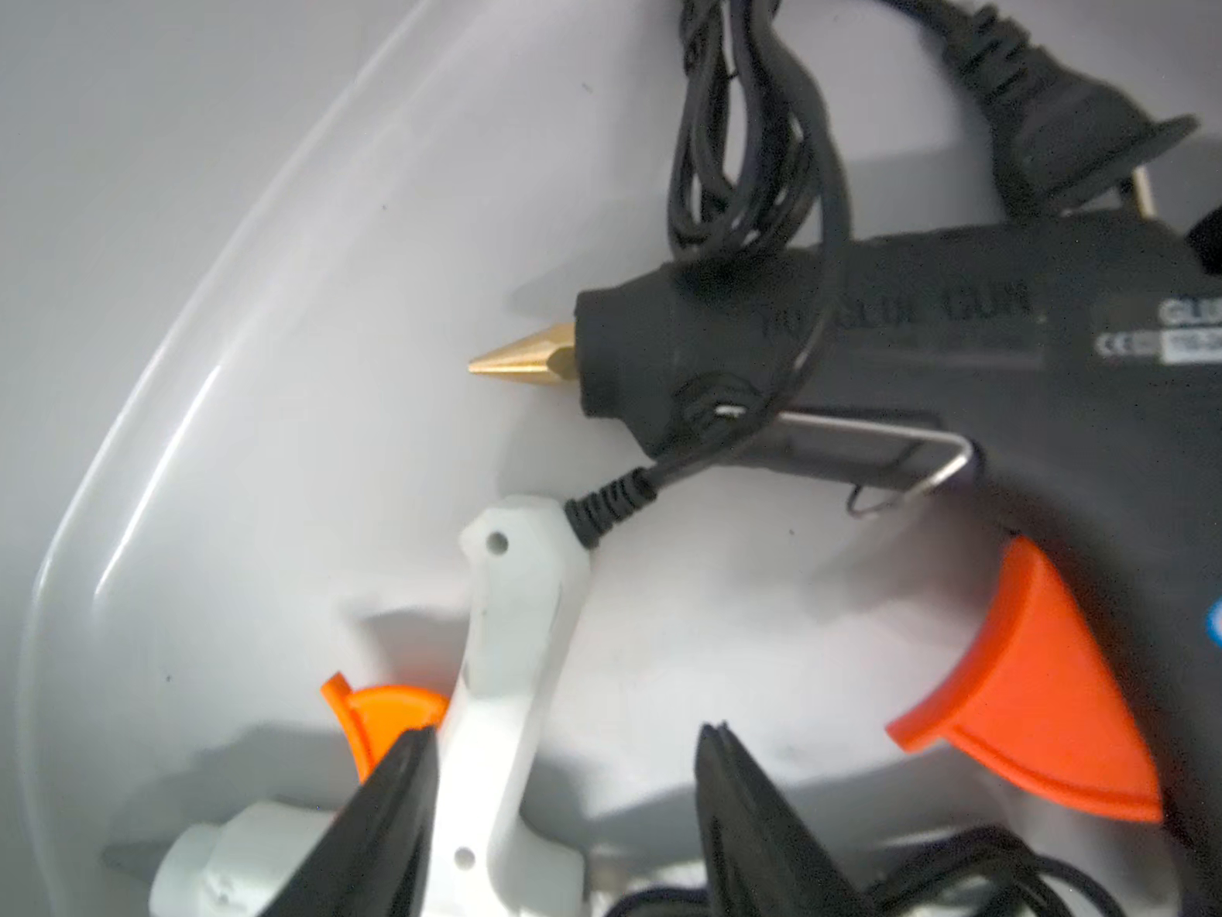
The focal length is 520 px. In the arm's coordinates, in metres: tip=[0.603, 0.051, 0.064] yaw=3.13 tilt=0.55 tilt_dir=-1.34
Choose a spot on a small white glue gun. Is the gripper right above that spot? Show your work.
Small white glue gun: at (516, 643)
Spot straight below the gripper: (586, 688)
Offset right in the picture ≈ -0.011 m
Offset up in the picture ≈ 0.016 m
Picture right, in the arm's axes = (cos(yaw), sin(yaw)) = (cos(3.13), sin(3.13)) = (-1.000, 0.012)
Picture up, in the arm's axes = (-sin(yaw), cos(yaw)) = (-0.012, -1.000)
Move = offset right · picture right + offset up · picture up = -0.011 · (-1.000, 0.012) + 0.016 · (-0.012, -1.000) = (0.011, -0.016) m
Goal = tip + move = (0.603, 0.051) + (0.011, -0.016) = (0.614, 0.035) m
Length of the move = √(0.011² + (-0.016)²) = 0.019 m
Lined up (within 0.02 m)? 0.019 < 0.02, so yes
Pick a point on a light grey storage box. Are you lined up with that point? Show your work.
Light grey storage box: at (155, 322)
Spot straight below the gripper: (586, 688)
Offset right in the picture ≈ -0.101 m
Offset up in the picture ≈ 0.082 m
Picture right, in the arm's axes = (cos(yaw), sin(yaw)) = (cos(3.13), sin(3.13)) = (-1.000, 0.012)
Picture up, in the arm's axes = (-sin(yaw), cos(yaw)) = (-0.012, -1.000)
Move = offset right · picture right + offset up · picture up = -0.101 · (-1.000, 0.012) + 0.082 · (-0.012, -1.000) = (0.100, -0.083) m
Goal = tip + move = (0.603, 0.051) + (0.100, -0.083) = (0.703, -0.032) m
Length of the move = √(0.100² + (-0.083)²) = 0.130 m
Lined up (within 0.02 m)? 0.130 ≥ 0.02, so no
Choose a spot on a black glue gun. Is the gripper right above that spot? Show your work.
Black glue gun: at (959, 362)
Spot straight below the gripper: (586, 688)
Offset right in the picture ≈ 0.064 m
Offset up in the picture ≈ 0.066 m
Picture right, in the arm's axes = (cos(yaw), sin(yaw)) = (cos(3.13), sin(3.13)) = (-1.000, 0.012)
Picture up, in the arm's axes = (-sin(yaw), cos(yaw)) = (-0.012, -1.000)
Move = offset right · picture right + offset up · picture up = 0.064 · (-1.000, 0.012) + 0.066 · (-0.012, -1.000) = (-0.065, -0.065) m
Goal = tip + move = (0.603, 0.051) + (-0.065, -0.065) = (0.538, -0.014) m
Length of the move = √((-0.065)² + (-0.065)²) = 0.092 m
Lined up (within 0.02 m)? 0.092 ≥ 0.02, so no
